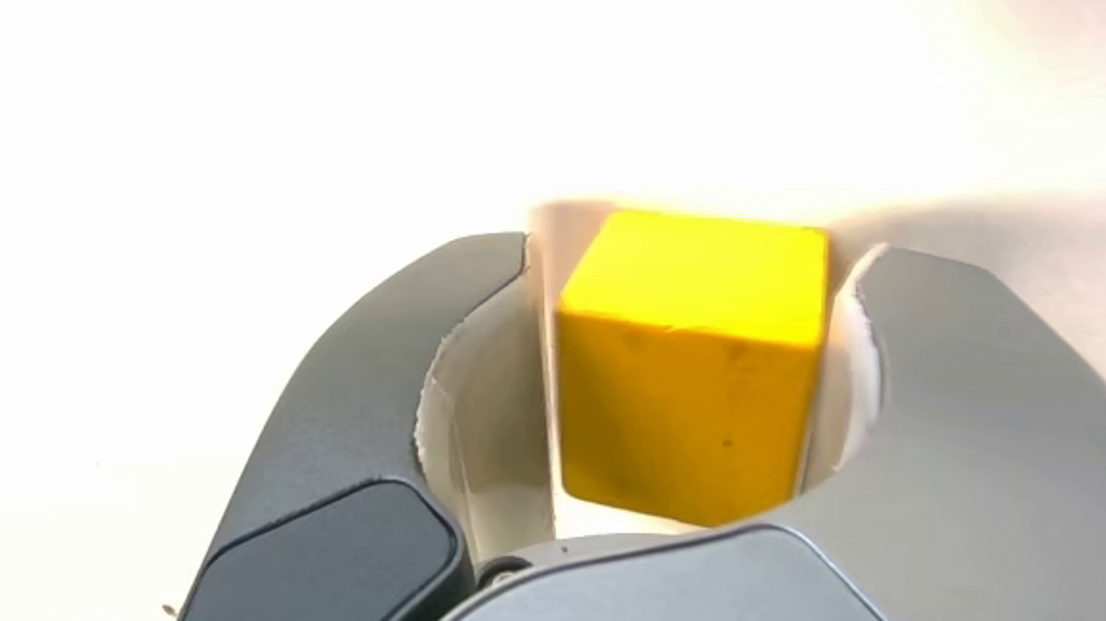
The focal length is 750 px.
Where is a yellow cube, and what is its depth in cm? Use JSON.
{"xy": [694, 364], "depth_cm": 11.1}
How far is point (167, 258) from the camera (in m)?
0.199
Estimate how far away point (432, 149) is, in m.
0.156
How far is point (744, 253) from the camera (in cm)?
12.6
